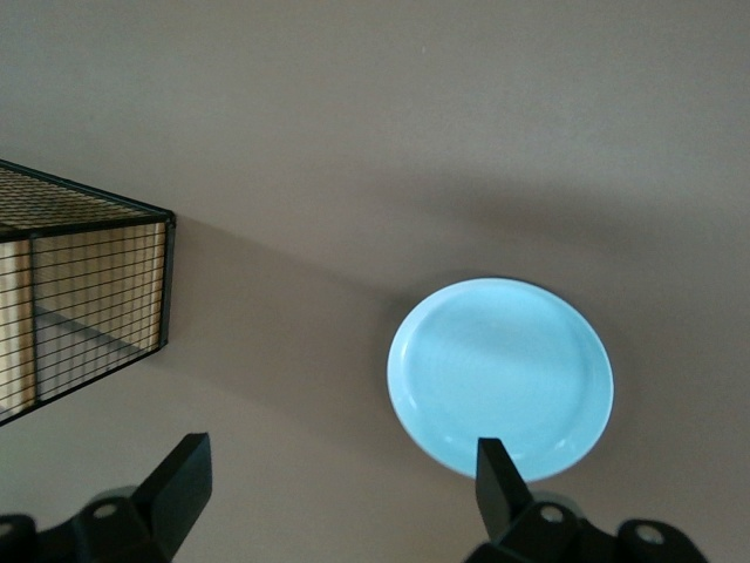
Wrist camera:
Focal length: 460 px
so is the pale blue plate located at (493,358) left of the tool tip or what
Yes or no?
Answer: no
Determine the axial distance between the fingertips and the pale blue plate located at (493,358).
Answer: 8.8 in
